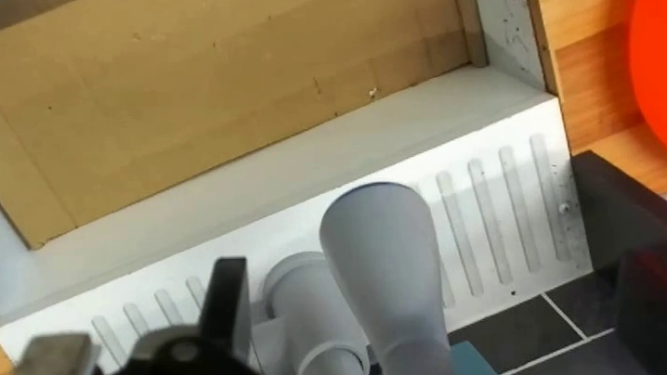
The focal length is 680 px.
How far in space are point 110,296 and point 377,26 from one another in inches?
8.88

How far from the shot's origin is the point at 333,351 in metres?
0.309

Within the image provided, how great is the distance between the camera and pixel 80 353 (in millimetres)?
109

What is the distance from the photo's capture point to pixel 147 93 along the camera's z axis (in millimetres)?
414

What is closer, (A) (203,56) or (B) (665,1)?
(B) (665,1)

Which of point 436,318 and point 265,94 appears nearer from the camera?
point 436,318

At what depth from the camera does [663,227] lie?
0.305m

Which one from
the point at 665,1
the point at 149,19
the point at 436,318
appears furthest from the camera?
the point at 149,19

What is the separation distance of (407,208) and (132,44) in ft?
0.837

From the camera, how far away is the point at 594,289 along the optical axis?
38.7 cm

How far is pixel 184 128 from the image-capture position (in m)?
0.430

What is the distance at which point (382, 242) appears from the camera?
199 mm

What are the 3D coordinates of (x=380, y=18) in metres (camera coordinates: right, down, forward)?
(0.029, -0.104, 0.424)

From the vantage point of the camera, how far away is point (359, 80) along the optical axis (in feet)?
1.450

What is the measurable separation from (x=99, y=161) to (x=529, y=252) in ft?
0.872

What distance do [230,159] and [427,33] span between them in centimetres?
15.0

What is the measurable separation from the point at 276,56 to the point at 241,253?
0.132 m

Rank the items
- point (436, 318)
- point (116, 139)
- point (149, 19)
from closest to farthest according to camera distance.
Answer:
1. point (436, 318)
2. point (149, 19)
3. point (116, 139)

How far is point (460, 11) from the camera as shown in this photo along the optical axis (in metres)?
0.428

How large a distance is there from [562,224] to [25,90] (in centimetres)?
31.8

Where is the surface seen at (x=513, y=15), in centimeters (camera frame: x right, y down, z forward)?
(9.7, -9.3, 37.4)

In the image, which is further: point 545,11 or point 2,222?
point 2,222

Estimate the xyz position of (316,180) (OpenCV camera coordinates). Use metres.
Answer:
(-0.010, -0.004, 0.378)
